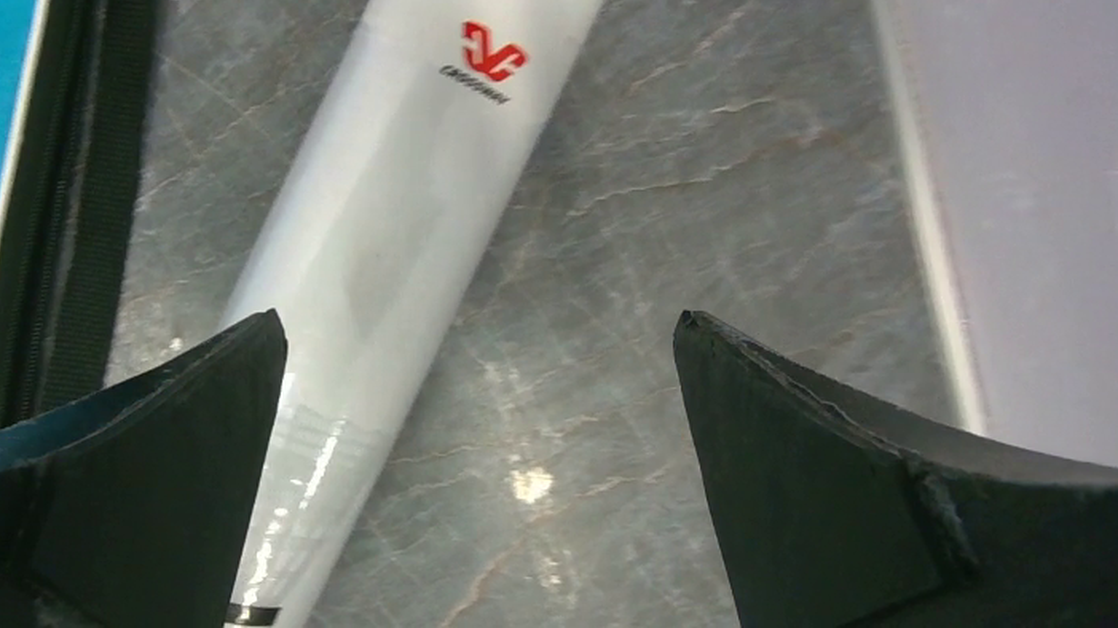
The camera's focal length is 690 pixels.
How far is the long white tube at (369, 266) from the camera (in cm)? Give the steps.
Physical size ≈ 6.1 cm
Edge pixels: (268, 219), (457, 308)
Size in the image = √((457 - 268)² + (308 - 219)²) = 209 px
Distance = focal length × physical size / size in the image = 690 × 6.1 / 209 = 20.1 cm
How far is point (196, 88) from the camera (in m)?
0.243
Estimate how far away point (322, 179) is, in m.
0.191
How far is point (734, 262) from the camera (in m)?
0.261
